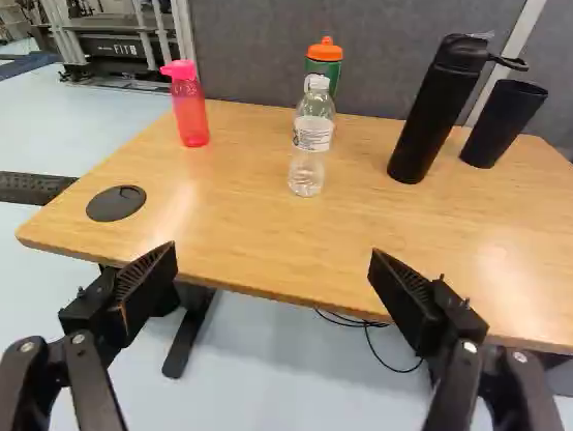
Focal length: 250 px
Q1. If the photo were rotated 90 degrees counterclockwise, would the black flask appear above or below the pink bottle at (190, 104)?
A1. above

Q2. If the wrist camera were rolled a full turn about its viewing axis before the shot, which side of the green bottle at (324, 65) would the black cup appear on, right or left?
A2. right

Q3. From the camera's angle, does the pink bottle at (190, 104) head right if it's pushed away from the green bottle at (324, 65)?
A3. no

